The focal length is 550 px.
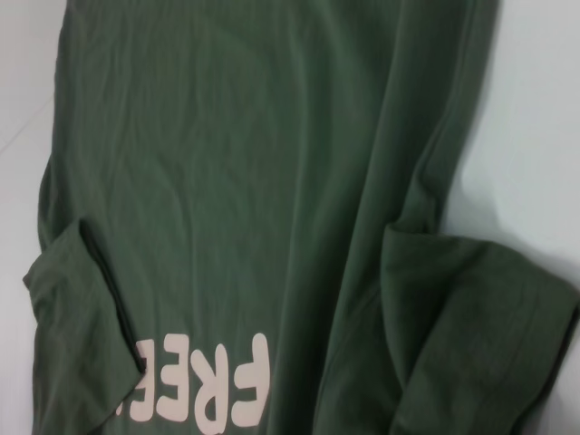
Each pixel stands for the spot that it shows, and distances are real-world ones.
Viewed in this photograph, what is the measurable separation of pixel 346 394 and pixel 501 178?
111 mm

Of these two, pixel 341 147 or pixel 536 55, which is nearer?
pixel 536 55

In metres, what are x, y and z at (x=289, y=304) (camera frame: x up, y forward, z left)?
(-0.041, 0.266, 0.003)

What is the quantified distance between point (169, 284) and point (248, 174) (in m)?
0.105

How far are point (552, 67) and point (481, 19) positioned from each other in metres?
0.039

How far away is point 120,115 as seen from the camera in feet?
1.573

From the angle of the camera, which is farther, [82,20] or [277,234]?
[82,20]

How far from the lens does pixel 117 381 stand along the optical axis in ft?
1.327

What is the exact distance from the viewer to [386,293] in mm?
236

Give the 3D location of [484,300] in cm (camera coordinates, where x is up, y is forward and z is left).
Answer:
(-3.1, 21.0, -7.2)

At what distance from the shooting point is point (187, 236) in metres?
0.373

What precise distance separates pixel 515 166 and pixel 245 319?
0.170 metres

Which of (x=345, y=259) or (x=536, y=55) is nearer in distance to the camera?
(x=536, y=55)

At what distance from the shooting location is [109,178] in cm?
47.6

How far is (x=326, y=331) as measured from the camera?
25.7cm

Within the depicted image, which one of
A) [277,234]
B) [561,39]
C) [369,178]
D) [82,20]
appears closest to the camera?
[561,39]

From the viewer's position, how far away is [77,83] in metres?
0.560

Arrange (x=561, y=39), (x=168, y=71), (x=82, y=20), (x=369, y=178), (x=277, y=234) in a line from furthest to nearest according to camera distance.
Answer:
1. (x=82, y=20)
2. (x=168, y=71)
3. (x=277, y=234)
4. (x=369, y=178)
5. (x=561, y=39)

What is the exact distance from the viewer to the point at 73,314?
0.463 metres

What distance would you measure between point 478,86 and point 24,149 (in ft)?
1.958

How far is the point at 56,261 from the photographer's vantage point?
49.1cm

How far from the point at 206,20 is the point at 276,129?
132 millimetres

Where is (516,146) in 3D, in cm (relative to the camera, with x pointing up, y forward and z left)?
(2.9, 21.7, -8.7)
